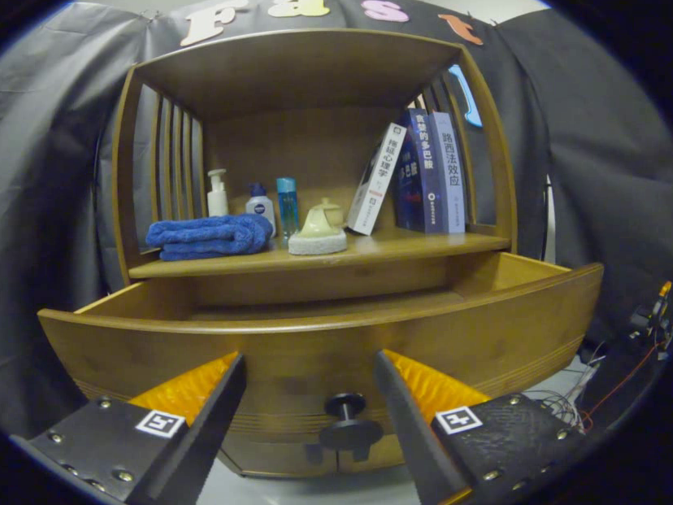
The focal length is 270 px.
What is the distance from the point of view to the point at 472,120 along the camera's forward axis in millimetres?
680

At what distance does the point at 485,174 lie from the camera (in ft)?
2.358

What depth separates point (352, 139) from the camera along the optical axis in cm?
61.7

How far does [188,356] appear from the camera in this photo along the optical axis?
0.135 metres

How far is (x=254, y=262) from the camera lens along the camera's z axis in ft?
0.966

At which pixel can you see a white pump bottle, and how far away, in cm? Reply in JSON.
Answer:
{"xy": [217, 193], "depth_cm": 52.4}

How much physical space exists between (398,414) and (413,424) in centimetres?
2.0

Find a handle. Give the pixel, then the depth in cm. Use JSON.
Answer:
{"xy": [318, 232], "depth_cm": 31.5}

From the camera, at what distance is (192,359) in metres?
0.136

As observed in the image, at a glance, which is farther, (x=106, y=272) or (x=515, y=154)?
(x=515, y=154)

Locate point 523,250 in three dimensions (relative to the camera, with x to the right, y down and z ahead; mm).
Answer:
(721, -13, 836)

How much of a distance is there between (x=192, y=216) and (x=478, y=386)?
0.576 metres

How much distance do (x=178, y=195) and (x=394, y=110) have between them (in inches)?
23.09

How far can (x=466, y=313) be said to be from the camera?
0.482ft

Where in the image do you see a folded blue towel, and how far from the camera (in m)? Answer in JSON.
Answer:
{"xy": [210, 237], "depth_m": 0.327}

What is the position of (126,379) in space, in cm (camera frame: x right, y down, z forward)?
(-15.9, 11.3, 13.3)

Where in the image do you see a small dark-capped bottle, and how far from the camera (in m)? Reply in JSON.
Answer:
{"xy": [259, 204], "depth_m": 0.549}

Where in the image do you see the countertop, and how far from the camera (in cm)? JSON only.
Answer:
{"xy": [405, 246], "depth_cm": 33.6}

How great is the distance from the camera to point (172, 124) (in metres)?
0.386

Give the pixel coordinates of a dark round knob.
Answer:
(345, 417)

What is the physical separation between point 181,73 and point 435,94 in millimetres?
489

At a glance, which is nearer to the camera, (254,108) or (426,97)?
(426,97)

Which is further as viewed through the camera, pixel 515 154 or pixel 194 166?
pixel 515 154
